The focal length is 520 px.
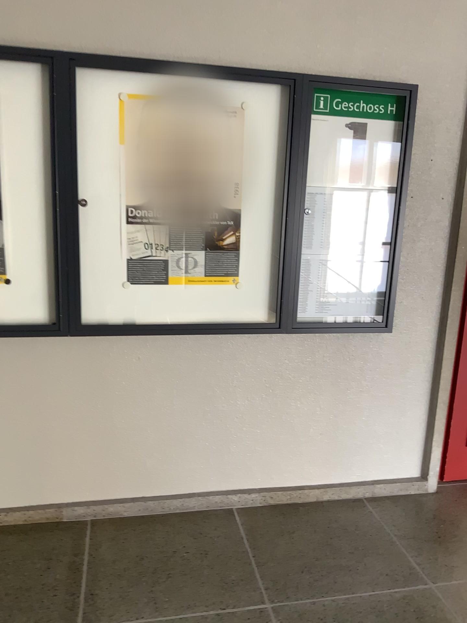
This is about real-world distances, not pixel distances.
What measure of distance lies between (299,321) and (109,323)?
869mm

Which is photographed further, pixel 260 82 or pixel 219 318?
pixel 219 318

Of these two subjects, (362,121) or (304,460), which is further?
(304,460)

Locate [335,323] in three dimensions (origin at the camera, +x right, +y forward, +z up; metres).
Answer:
(0.48, 2.49, -0.07)

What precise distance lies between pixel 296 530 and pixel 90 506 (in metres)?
0.96

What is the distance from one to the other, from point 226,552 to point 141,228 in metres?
1.42

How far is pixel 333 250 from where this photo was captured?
2.43 m

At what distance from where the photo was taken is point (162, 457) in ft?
8.09

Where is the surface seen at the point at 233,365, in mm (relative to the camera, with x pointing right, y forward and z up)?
(-5, 2451, -261)

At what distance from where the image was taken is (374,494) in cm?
269

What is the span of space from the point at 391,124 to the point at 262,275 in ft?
2.94

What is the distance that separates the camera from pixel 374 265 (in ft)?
8.15

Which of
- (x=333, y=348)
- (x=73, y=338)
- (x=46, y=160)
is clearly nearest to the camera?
(x=46, y=160)

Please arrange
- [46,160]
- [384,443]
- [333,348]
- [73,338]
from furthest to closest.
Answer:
[384,443], [333,348], [73,338], [46,160]

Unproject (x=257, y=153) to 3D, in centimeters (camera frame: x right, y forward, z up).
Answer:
(10, 226, 68)

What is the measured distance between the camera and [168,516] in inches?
96.4

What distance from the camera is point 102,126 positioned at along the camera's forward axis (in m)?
2.11

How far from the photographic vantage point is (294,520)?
8.05 ft

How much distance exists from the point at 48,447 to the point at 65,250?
2.95 feet

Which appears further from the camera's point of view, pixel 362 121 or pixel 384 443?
pixel 384 443

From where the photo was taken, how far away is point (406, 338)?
261 centimetres

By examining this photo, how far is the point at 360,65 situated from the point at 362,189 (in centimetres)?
53

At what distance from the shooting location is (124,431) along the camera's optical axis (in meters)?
2.40
